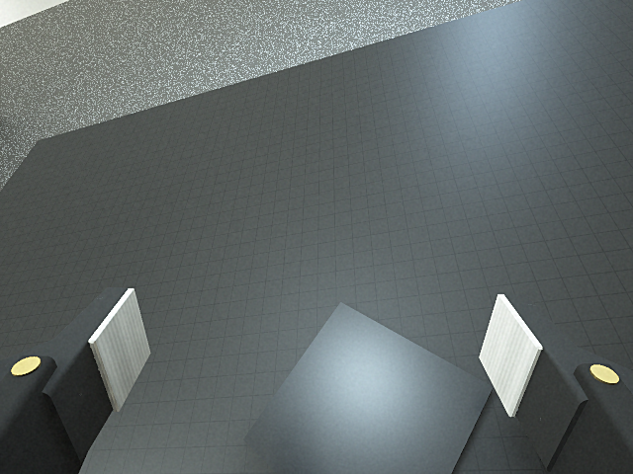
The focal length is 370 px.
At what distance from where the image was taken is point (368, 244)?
18.7 cm

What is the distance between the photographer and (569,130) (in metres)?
0.193

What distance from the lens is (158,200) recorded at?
26.3cm

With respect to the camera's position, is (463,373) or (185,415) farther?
(185,415)

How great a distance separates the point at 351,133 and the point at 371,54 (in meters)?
0.096

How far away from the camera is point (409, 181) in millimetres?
204

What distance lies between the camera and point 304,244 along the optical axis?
0.200m

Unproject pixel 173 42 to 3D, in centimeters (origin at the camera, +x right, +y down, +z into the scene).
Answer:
(-89.2, -121.3, 230.8)

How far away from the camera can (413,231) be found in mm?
184

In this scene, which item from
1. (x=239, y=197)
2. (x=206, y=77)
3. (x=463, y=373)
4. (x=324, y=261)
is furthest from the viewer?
(x=206, y=77)

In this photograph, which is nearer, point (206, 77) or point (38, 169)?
point (38, 169)

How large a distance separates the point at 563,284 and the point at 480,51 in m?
0.183

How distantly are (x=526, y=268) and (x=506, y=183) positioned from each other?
0.050m

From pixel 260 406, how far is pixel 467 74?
0.235 meters

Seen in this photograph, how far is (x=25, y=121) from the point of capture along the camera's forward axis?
224.8cm

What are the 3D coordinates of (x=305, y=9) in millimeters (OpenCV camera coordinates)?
(-62, -1242, 2016)

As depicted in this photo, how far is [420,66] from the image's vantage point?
0.873 feet
